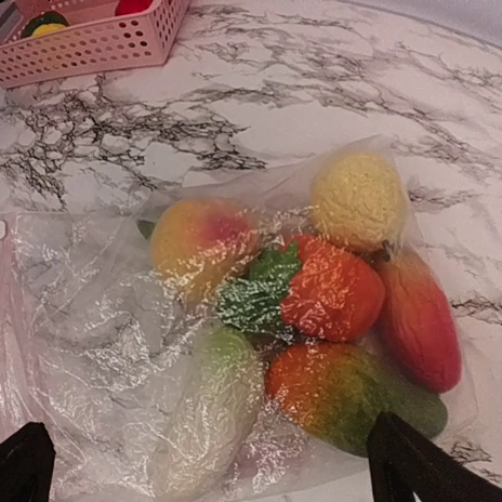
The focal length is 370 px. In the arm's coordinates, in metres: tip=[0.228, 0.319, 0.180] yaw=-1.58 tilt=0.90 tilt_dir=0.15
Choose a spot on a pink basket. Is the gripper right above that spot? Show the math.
Pink basket: at (100, 42)
Spot straight below the gripper: (247, 426)
Offset right in the picture ≈ -0.147 m
Offset up in the picture ≈ 0.391 m
Picture right, in the arm's axes = (cos(yaw), sin(yaw)) = (cos(-1.58), sin(-1.58)) = (-0.009, -1.000)
Picture up, in the arm's axes = (-sin(yaw), cos(yaw)) = (1.000, -0.009)
Move = offset right × picture right + offset up × picture up = -0.147 × (-0.009, -1.000) + 0.391 × (1.000, -0.009) = (0.392, 0.143) m
Target = tip + move = (0.228, 0.319) + (0.392, 0.143) = (0.620, 0.462) m
Length of the move = √(0.392² + 0.143²) = 0.417 m
Lined up (within 0.02 m)? 0.417 ≥ 0.02, so no
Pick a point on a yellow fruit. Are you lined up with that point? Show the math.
Yellow fruit: at (357, 194)
Spot straight below the gripper: (247, 426)
Offset right in the picture ≈ 0.078 m
Offset up in the picture ≈ 0.134 m
Picture right, in the arm's axes = (cos(yaw), sin(yaw)) = (cos(-1.58), sin(-1.58)) = (-0.009, -1.000)
Picture up, in the arm's axes = (-sin(yaw), cos(yaw)) = (1.000, -0.009)
Move = offset right × picture right + offset up × picture up = 0.078 × (-0.009, -1.000) + 0.134 × (1.000, -0.009) = (0.133, -0.079) m
Target = tip + move = (0.228, 0.319) + (0.133, -0.079) = (0.361, 0.240) m
Length of the move = √(0.133² + (-0.079)²) = 0.155 m
Lined up (within 0.02 m)? 0.155 ≥ 0.02, so no
